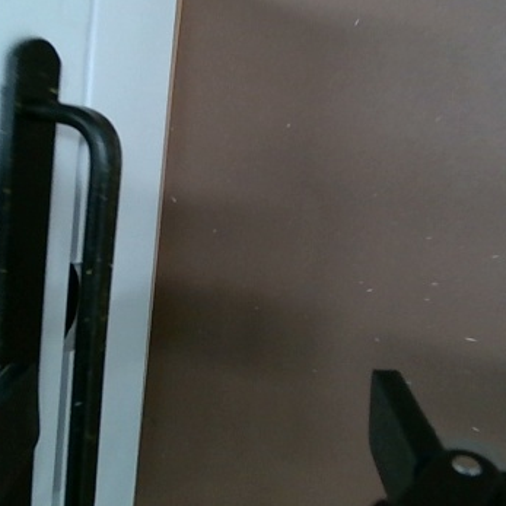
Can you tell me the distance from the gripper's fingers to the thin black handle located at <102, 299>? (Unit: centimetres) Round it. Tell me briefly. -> The thin black handle located at <102, 299> sits 5 cm from the gripper's fingertips.
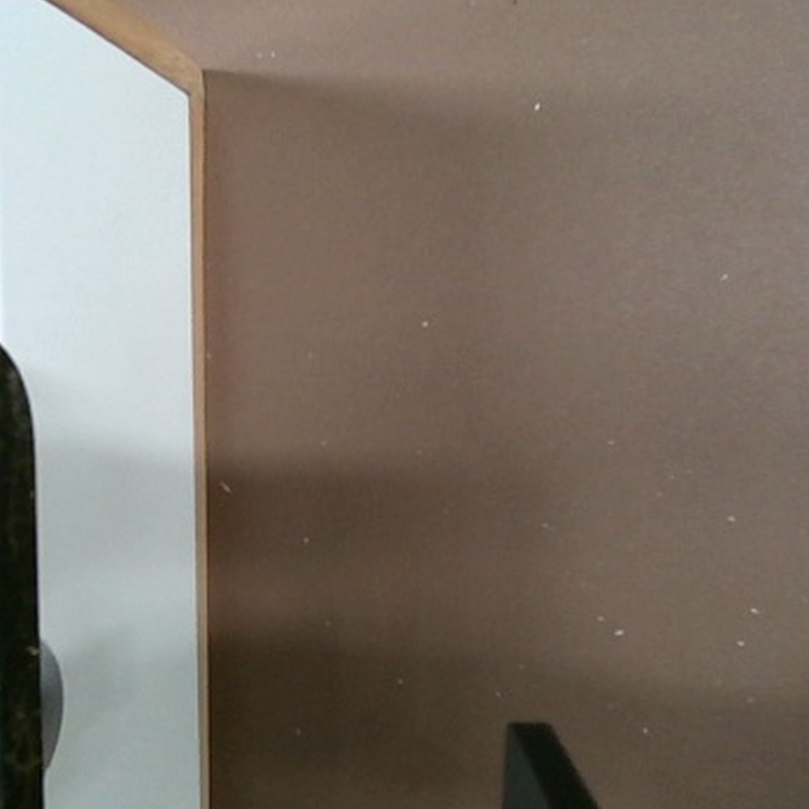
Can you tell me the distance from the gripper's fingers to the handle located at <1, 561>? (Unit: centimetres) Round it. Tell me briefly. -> The handle located at <1, 561> sits 6 cm from the gripper's fingertips.
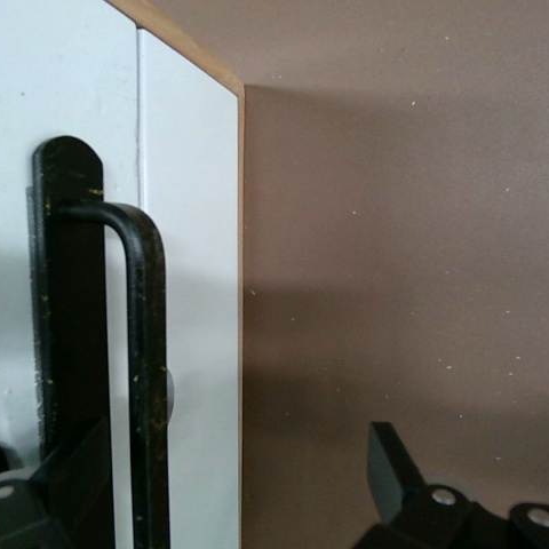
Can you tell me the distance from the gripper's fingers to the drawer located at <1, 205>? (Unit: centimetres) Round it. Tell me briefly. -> The drawer located at <1, 205> sits 11 cm from the gripper's fingertips.
